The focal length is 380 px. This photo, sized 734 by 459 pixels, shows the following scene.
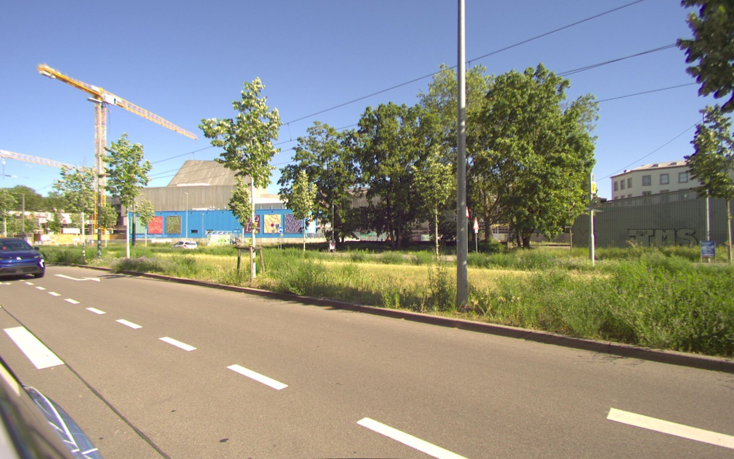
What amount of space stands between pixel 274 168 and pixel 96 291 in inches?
241

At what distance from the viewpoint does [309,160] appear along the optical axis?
41726 millimetres

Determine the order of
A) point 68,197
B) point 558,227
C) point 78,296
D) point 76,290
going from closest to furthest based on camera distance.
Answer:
point 78,296 → point 76,290 → point 68,197 → point 558,227

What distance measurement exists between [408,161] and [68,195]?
95.1 feet

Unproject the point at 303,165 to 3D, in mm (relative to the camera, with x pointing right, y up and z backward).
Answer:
(-6194, 6521, -41131)

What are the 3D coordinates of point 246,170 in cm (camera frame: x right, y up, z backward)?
(-353, 174, -1174)

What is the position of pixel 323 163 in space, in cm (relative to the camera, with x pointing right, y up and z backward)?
(-427, 699, -4270)

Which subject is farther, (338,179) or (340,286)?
(338,179)

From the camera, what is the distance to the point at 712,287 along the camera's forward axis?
5.12 m

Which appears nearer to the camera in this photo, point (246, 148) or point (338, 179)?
point (246, 148)

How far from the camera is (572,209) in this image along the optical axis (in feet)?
94.1

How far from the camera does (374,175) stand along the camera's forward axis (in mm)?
38099

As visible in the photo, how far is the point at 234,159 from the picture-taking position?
37.5ft

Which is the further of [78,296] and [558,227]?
[558,227]

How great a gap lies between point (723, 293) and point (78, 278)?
18.5m

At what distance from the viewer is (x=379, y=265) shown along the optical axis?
60.1 feet

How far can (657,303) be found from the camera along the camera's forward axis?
4873 mm

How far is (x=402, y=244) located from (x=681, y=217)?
24980mm

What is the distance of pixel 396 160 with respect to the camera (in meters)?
40.4

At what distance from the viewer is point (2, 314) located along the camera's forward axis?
766 centimetres

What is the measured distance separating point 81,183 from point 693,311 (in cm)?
2725

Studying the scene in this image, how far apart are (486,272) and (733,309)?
8496mm

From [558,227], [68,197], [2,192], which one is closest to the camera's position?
[68,197]
